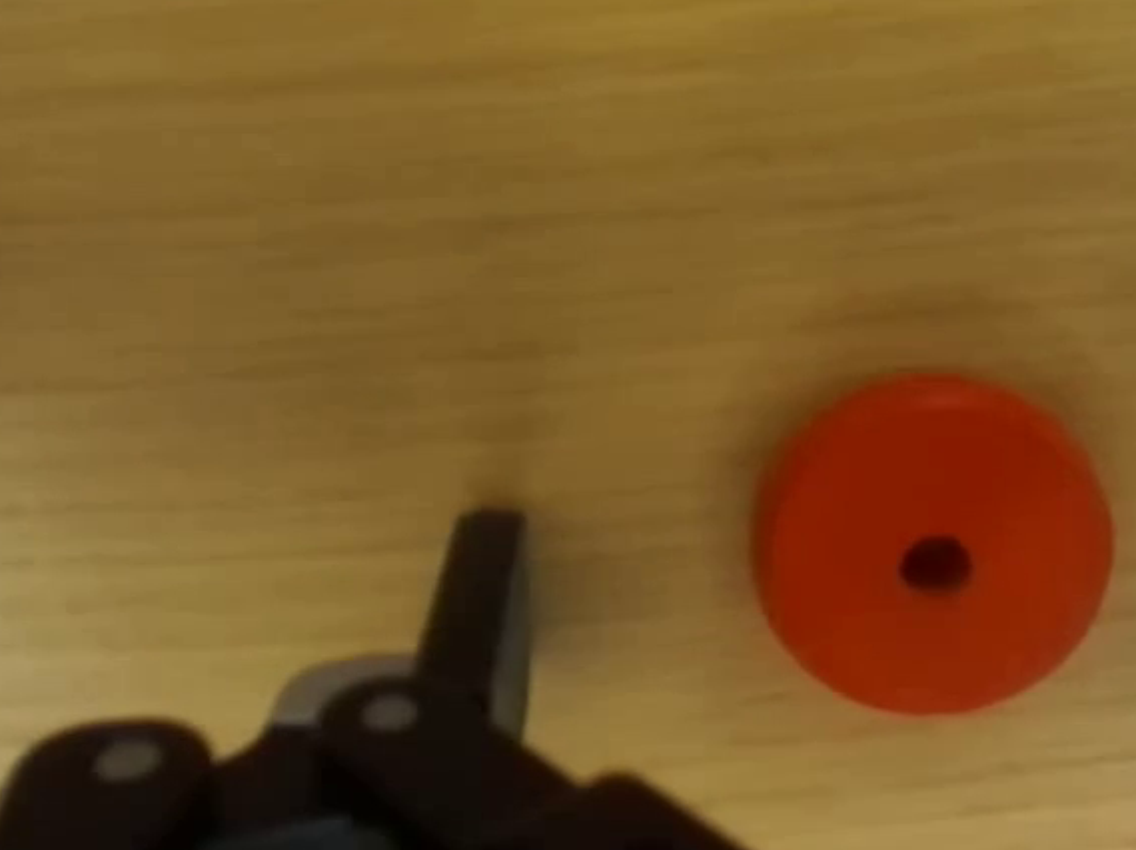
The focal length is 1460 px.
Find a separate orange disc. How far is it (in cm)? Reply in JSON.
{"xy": [929, 513], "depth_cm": 14.8}
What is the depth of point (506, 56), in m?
0.141
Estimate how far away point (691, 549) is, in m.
0.159
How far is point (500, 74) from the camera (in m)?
0.142
